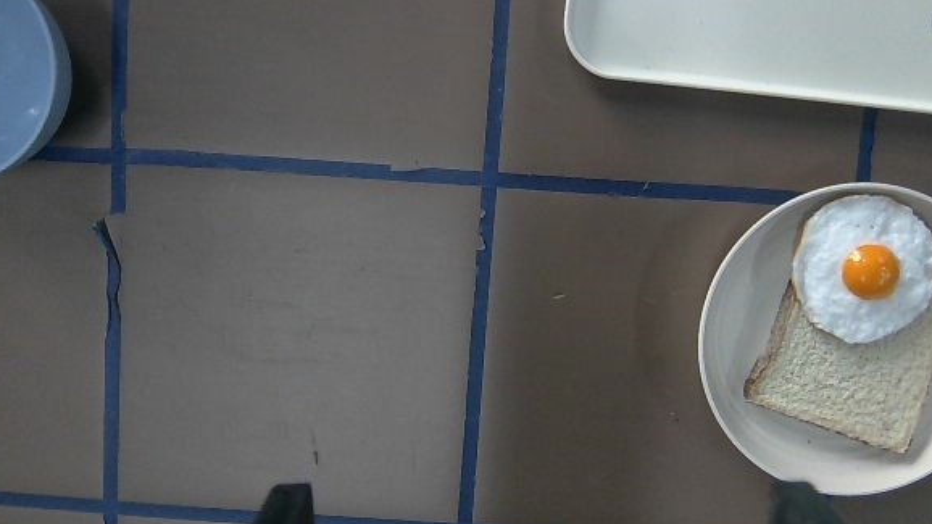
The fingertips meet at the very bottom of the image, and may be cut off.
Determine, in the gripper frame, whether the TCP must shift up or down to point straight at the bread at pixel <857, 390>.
Down
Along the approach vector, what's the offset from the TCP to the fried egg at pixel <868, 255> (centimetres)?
29.3 centimetres
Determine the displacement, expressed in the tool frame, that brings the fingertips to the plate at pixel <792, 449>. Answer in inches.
7.6 inches right; 4.6 inches down; 12.4 inches forward
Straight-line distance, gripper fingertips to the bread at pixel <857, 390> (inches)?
15.3 inches
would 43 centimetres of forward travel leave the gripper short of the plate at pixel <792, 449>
No
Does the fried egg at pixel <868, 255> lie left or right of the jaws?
Right
